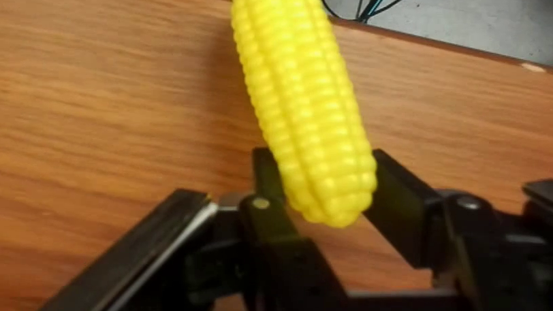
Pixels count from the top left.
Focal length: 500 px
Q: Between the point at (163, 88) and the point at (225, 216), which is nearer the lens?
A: the point at (225, 216)
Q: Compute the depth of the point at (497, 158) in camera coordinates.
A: 24.4 centimeters
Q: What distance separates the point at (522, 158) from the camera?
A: 24.6 centimeters
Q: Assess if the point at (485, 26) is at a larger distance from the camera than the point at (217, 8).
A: yes
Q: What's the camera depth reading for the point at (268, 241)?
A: 10.5 centimeters
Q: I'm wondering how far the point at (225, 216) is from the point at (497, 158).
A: 16.4 centimeters
